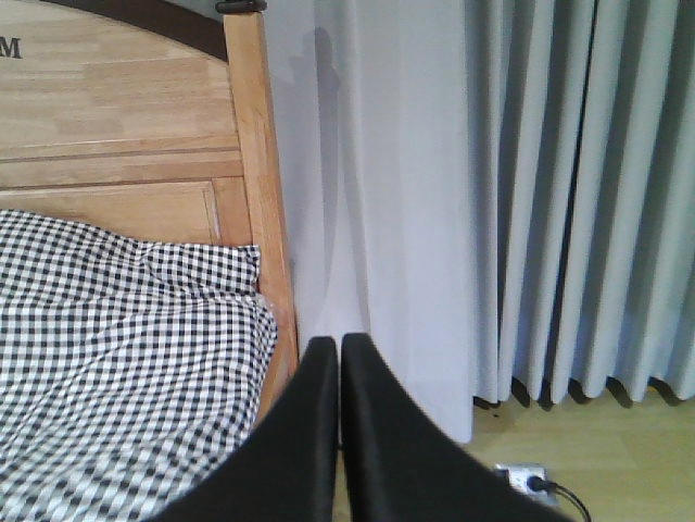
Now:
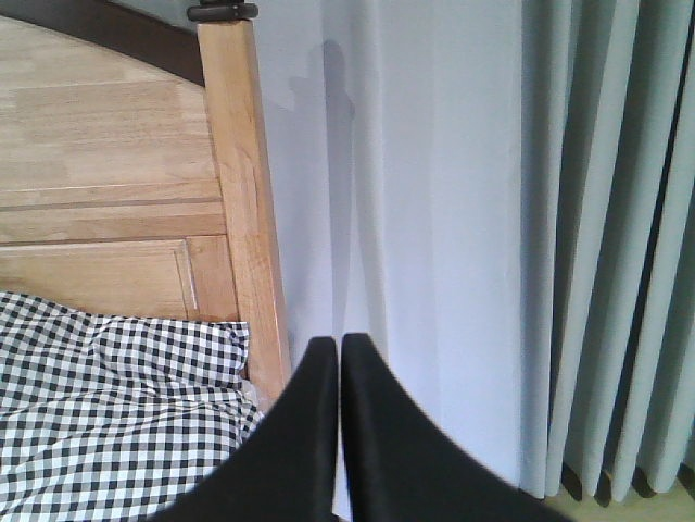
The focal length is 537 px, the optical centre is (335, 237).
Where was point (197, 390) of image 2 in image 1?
[222, 294]
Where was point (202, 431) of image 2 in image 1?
[230, 312]
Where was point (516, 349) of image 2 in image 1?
[466, 269]
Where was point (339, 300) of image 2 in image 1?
[329, 234]
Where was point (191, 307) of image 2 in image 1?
[215, 234]
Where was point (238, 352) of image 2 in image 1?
[252, 269]
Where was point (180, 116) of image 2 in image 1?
[209, 85]
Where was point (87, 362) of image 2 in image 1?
[140, 271]
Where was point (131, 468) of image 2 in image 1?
[181, 333]
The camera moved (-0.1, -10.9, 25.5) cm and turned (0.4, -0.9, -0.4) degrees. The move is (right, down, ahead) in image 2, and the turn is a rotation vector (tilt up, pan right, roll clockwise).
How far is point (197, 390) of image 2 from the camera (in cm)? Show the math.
Same point in image 1: (222, 294)
Lens distortion: small
With the camera's turn undone = (222, 294) rotated by (-0.4, 0.9, 0.4) degrees = (230, 297)
Shift in y = 297 - 390 = -93 px
Pixels from centre = 297 - 237 = 60 px
Depth = (focal length * move down - pixels from centre * move ahead) / shift = (537 * (-10.9) - 60 * 25.5) / (-93) = (-5853.3 - 1530) / (-93) = -7383.3 / (-93) = 79.4 cm
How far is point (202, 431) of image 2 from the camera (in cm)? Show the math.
Same point in image 1: (230, 312)
Lens distortion: small
With the camera's turn undone = (230, 312) rotated by (-0.4, 0.9, 0.4) degrees = (238, 315)
Shift in y = 315 - 431 = -116 px
Pixels from centre = 315 - 237 = 78 px
Depth = (focal length * move down - pixels from centre * move ahead) / shift = (537 * (-10.9) - 78 * 25.5) / (-116) = (-5853.3 - 1989) / (-116) = -7842.3 / (-116) = 67.6 cm
